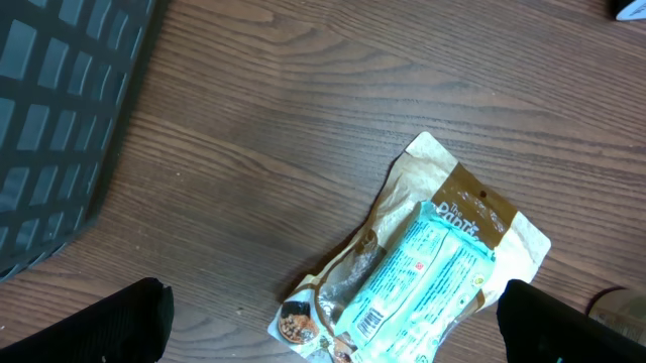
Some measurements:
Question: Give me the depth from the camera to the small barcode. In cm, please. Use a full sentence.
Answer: Judging by eye, the small barcode is 25.5 cm from the camera.

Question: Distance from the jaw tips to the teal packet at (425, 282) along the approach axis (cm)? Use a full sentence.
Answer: The fingertips would draw even with the teal packet at (425, 282) after a forward move of 12.2 cm.

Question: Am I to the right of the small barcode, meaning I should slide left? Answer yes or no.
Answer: no

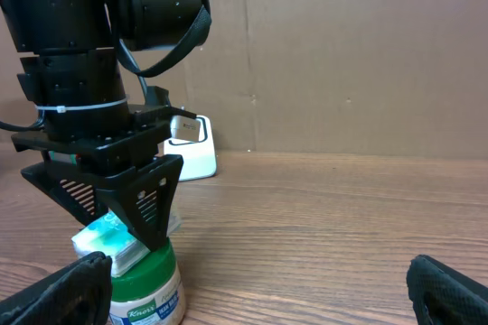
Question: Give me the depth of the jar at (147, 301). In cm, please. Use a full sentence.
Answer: Judging by eye, the jar at (147, 301) is 24.1 cm from the camera.

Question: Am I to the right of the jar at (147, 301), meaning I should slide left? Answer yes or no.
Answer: yes

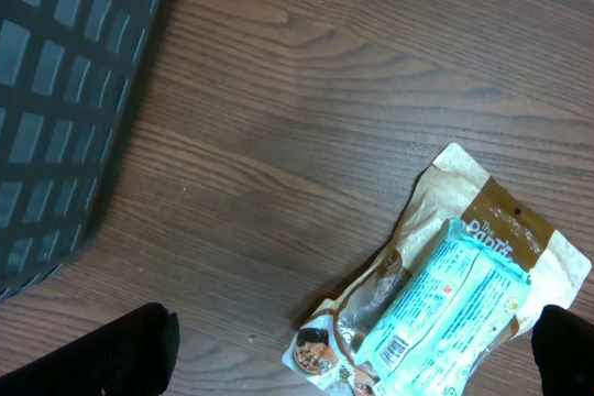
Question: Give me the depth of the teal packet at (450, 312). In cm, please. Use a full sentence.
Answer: Judging by eye, the teal packet at (450, 312) is 25.1 cm from the camera.

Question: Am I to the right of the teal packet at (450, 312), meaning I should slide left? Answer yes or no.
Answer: no

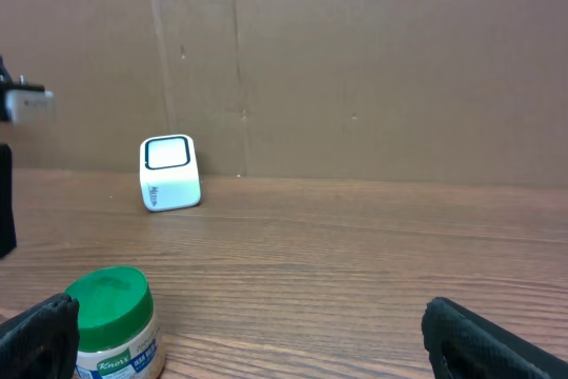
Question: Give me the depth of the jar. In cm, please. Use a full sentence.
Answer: Judging by eye, the jar is 24.3 cm from the camera.

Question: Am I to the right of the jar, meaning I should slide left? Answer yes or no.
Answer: yes

